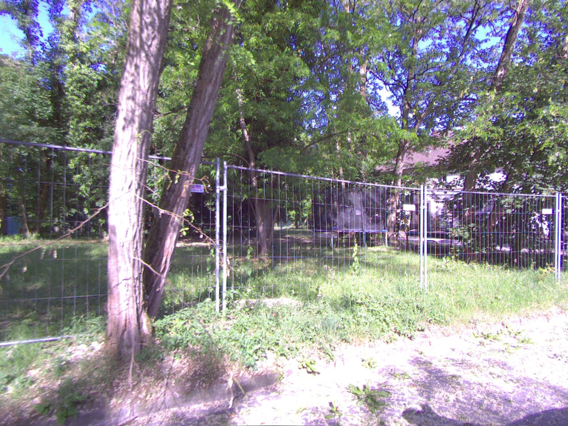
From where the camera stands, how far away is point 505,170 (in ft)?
33.1

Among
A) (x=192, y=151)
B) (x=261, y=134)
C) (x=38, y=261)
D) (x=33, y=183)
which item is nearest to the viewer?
(x=192, y=151)

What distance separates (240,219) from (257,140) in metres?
17.3

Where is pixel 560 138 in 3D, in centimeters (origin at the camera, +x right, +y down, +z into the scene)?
(625, -161, 809)

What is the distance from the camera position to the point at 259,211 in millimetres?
11396

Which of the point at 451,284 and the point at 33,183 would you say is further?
the point at 33,183

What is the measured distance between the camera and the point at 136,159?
2.72m

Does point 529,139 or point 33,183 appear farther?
point 33,183

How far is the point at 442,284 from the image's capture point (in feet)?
21.2

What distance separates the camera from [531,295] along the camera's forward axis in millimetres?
6058

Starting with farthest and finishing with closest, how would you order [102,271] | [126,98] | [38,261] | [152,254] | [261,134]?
[261,134] → [38,261] → [102,271] → [152,254] → [126,98]

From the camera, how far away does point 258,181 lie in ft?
36.5

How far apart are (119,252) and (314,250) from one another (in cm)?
1071

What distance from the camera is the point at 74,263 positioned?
8169 mm

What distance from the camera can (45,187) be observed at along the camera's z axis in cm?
2089

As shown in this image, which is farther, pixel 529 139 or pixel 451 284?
pixel 529 139

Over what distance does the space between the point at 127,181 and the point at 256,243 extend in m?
9.08

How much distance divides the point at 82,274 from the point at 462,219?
10.2 m

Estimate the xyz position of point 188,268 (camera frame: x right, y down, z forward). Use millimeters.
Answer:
(-2308, 1272, 8332)

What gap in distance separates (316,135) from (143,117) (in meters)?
8.39

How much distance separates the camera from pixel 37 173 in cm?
2010

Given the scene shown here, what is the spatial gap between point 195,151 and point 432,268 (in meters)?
7.36

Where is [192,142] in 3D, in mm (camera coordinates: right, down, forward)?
(-929, -693, 3533)
